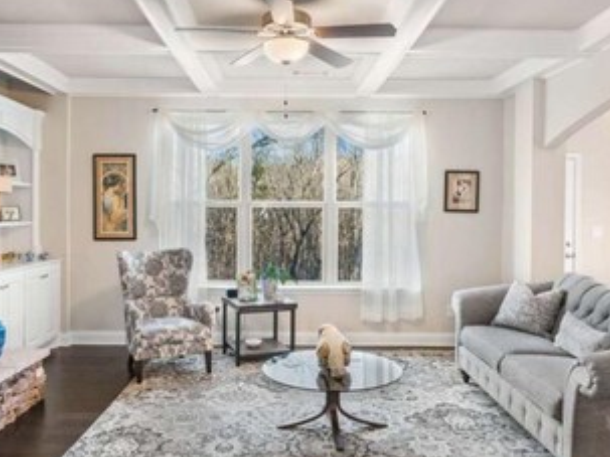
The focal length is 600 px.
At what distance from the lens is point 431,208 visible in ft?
21.0

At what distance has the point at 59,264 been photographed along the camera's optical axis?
6.06 meters

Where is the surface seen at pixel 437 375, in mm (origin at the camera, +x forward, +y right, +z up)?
(5262, 1140, -1260)

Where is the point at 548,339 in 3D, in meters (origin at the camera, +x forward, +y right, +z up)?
(4.60, 1.83, -0.83)

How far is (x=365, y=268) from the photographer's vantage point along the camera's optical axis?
6342mm

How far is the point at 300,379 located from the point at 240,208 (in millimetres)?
2922

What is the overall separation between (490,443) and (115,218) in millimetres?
4215

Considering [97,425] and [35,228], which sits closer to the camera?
[97,425]

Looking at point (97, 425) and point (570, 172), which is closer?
point (97, 425)

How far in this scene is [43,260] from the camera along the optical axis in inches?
230

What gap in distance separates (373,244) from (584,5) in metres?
3.12

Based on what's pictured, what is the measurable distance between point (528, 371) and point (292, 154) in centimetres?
350

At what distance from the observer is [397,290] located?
633cm

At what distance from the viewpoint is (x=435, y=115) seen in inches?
249

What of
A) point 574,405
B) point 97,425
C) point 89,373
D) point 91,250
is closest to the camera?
point 574,405

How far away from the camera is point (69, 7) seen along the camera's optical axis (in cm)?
388

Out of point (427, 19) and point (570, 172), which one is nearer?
point (427, 19)

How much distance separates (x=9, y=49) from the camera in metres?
4.36

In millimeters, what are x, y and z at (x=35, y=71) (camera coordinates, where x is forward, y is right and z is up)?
(5336, -2450, 1429)

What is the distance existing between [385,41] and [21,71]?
10.5 feet

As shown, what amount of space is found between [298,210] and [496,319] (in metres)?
2.39

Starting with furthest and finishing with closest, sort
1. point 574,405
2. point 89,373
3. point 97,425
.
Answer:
point 89,373, point 97,425, point 574,405

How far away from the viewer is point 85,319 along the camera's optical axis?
6236mm
